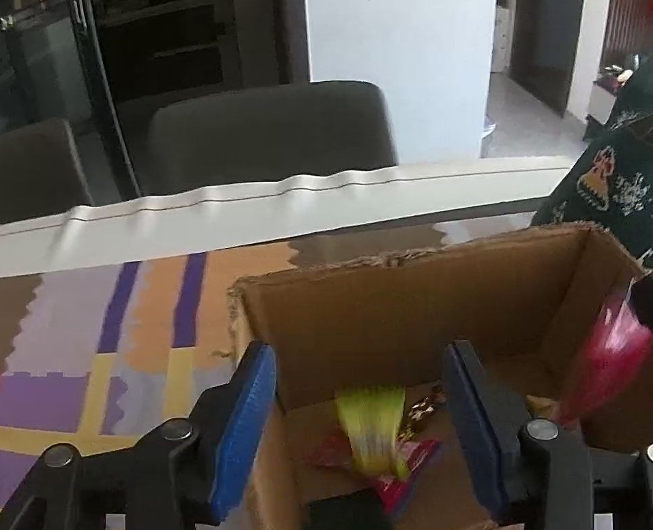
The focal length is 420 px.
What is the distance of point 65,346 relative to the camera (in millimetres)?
378

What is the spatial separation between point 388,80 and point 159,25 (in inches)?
92.81

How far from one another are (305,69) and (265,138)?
0.72m

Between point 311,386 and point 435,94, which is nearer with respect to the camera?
point 311,386

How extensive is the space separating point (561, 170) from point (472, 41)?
0.81 m

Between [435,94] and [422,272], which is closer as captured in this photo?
[422,272]

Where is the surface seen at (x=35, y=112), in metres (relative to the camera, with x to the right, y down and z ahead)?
(-1.143, -0.563, 1.256)

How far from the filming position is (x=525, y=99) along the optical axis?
2654 millimetres

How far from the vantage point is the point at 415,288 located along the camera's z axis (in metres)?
0.24

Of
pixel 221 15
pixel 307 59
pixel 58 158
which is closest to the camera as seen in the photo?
pixel 58 158

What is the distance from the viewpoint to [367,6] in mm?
1050

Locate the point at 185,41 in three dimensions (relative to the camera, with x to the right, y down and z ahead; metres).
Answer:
(-1.096, -1.661, 2.721)

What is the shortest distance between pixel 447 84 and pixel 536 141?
1.24 meters

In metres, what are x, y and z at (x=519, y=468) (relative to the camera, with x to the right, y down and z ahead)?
(0.034, 0.037, 0.063)

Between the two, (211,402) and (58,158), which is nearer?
(211,402)

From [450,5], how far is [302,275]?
1214 millimetres

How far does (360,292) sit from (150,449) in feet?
0.57

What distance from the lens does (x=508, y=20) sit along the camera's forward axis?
2712mm

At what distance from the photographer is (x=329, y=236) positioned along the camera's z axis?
483 millimetres

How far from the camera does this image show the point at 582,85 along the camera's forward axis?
2.06 m

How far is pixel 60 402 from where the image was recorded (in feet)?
1.07

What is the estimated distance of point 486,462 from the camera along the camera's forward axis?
0.07 metres

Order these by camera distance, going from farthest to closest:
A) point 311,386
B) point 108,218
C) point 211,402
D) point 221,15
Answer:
point 221,15 > point 108,218 > point 311,386 > point 211,402
